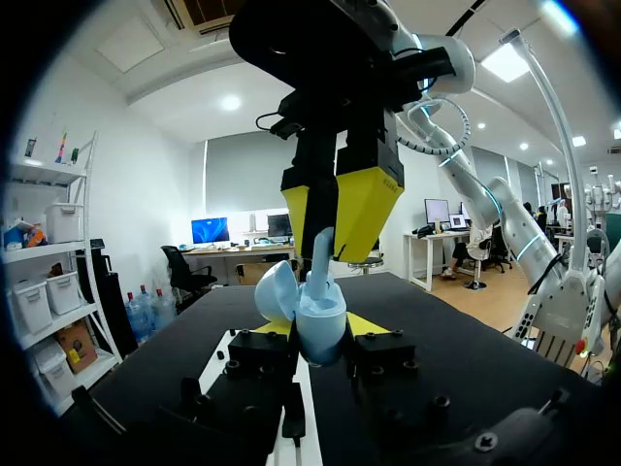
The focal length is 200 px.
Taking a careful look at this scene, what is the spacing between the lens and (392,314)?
1.328ft

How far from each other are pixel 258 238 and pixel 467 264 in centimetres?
357.6

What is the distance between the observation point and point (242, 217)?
2823 mm

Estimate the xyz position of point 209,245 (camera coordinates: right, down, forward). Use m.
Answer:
(-1.548, 0.111, 2.559)

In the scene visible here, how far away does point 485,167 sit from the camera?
3017 mm

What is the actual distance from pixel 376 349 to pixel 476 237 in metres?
2.702

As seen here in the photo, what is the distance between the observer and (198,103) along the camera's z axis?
167.0 cm

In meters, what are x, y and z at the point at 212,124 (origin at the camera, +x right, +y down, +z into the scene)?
(-1.506, -1.567, 2.248)

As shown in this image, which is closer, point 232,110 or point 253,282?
point 253,282

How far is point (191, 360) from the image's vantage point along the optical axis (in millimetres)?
245

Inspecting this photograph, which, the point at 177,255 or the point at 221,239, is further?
the point at 221,239

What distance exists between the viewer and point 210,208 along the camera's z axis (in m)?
2.778

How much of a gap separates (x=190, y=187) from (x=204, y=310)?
9.923ft

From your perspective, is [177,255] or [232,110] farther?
[232,110]

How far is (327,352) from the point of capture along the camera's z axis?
0.086m

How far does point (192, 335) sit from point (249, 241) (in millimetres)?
2426

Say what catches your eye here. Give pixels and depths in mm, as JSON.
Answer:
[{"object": "light-blue earbud case", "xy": [318, 318], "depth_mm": 81}]

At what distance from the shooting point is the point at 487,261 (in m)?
2.910
